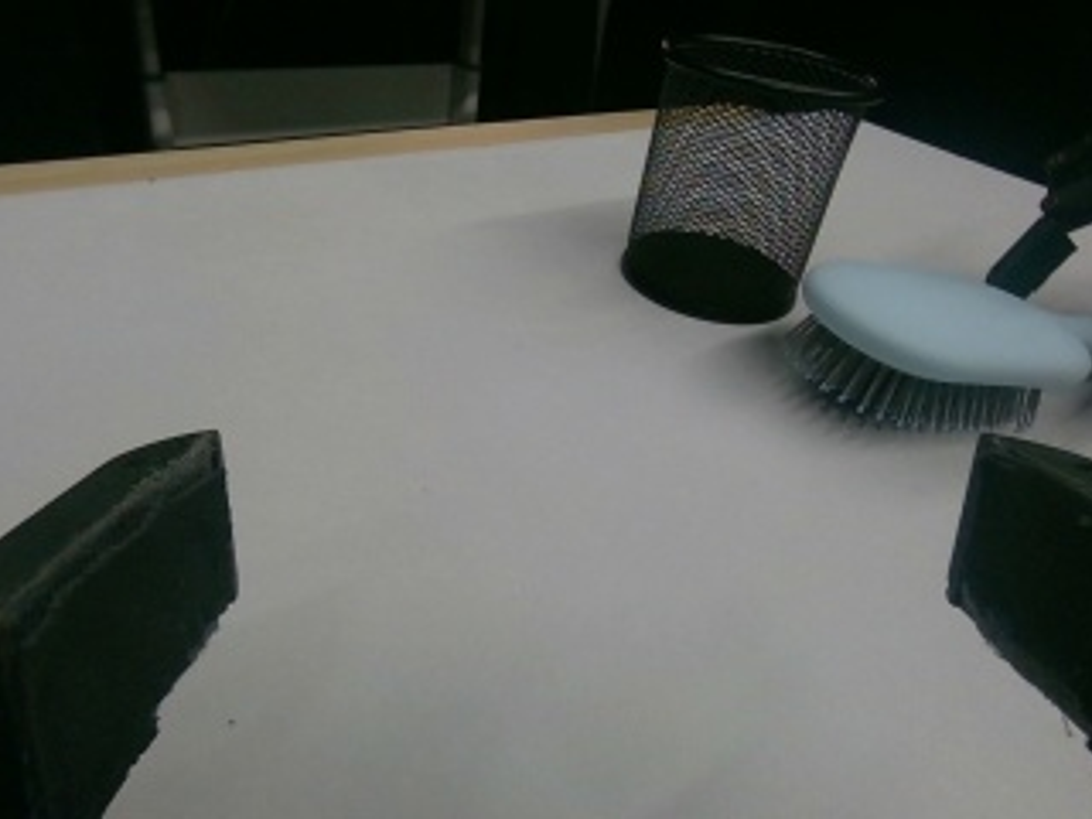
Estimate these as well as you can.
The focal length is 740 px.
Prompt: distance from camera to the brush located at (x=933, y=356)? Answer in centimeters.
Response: 24.1 centimeters

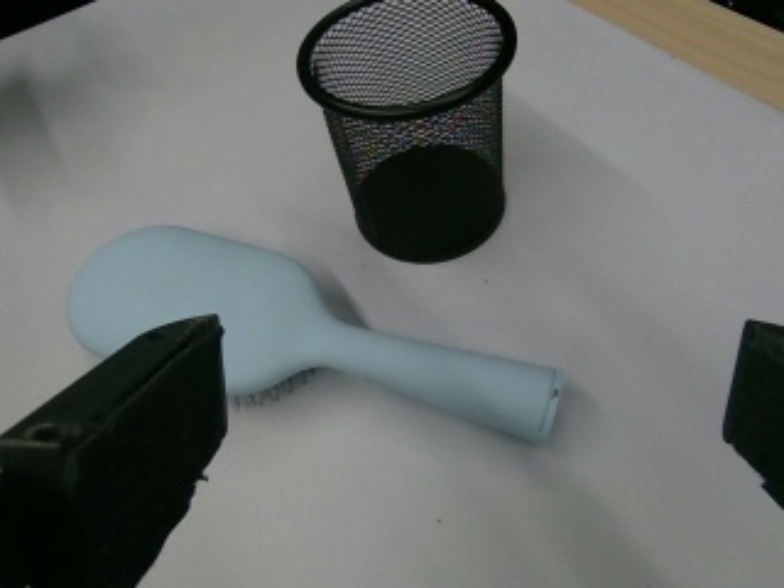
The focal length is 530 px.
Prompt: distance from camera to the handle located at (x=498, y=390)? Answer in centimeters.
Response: 20.4 centimeters

